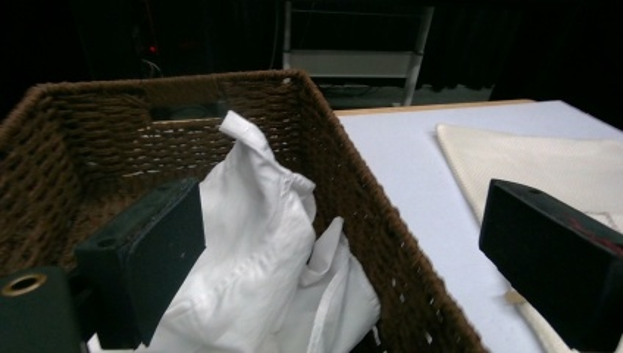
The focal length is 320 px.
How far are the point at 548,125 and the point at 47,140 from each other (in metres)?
0.729

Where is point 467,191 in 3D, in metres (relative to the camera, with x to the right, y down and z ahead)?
(0.198, 0.019, 0.402)

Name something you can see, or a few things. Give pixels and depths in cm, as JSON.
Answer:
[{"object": "cloth", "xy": [257, 243], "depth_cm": 21.5}, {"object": "basket wall", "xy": [368, 199], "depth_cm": 22.2}]

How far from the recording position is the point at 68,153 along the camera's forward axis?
32.1 cm

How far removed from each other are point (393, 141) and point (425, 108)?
155 mm

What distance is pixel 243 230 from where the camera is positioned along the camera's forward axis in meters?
0.223

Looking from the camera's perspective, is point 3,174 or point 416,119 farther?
point 416,119

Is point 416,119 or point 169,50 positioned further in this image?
point 169,50

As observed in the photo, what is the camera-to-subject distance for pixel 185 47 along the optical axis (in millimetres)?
1602

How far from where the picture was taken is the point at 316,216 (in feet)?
1.162

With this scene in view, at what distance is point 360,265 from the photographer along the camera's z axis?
0.824ft

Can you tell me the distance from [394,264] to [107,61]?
132.1 centimetres

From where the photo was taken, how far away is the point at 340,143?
0.263m

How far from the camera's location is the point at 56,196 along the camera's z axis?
0.293 metres

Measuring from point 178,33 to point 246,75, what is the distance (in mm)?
1499

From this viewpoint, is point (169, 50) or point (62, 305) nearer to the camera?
point (62, 305)

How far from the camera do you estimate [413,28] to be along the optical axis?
1.695m

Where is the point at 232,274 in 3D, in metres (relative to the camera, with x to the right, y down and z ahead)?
(-0.051, 0.063, 0.205)
